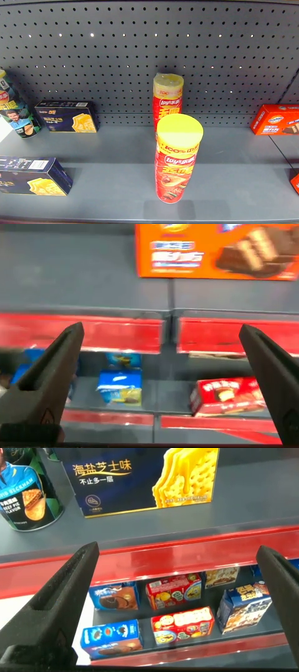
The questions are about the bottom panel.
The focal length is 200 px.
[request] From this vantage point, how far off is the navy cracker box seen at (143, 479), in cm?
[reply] Roughly 19.7 cm.
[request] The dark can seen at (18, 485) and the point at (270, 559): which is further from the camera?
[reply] The dark can seen at (18, 485).
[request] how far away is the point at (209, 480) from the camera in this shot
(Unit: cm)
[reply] Roughly 20.2 cm.
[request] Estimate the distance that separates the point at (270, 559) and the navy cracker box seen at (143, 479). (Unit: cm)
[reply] Roughly 13.9 cm.
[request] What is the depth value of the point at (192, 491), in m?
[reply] Roughly 0.209 m.
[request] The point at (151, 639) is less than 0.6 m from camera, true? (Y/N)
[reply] Y.
